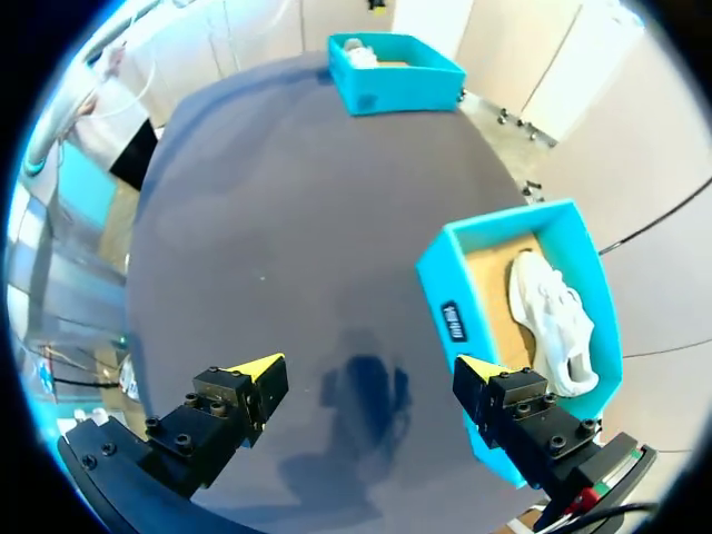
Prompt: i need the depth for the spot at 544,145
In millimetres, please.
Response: I'd estimate 1743 millimetres.

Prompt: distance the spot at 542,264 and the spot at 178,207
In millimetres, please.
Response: That's roughly 749 millimetres.

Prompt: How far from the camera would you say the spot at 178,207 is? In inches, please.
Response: The depth is 15.3 inches.

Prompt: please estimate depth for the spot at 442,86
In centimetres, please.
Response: Close to 43.3 centimetres.

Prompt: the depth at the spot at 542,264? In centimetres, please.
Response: It's 32.2 centimetres away.

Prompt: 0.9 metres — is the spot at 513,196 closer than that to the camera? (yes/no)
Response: yes

